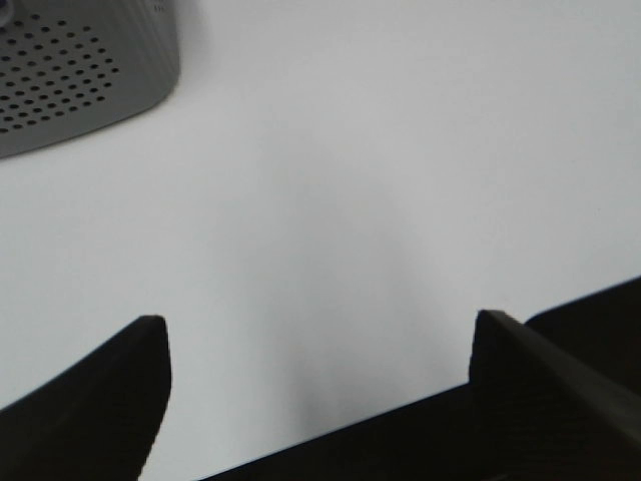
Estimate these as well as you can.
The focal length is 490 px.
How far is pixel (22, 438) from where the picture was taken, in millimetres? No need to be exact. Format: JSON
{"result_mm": 69}

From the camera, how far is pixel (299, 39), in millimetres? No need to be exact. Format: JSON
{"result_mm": 419}

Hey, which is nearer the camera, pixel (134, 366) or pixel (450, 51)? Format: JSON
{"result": "pixel (134, 366)"}

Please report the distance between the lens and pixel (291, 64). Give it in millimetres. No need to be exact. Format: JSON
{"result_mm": 410}

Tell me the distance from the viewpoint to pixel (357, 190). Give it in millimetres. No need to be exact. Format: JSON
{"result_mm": 364}

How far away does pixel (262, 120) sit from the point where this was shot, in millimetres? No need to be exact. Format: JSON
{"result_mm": 392}

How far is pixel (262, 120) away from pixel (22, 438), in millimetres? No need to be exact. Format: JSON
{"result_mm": 340}

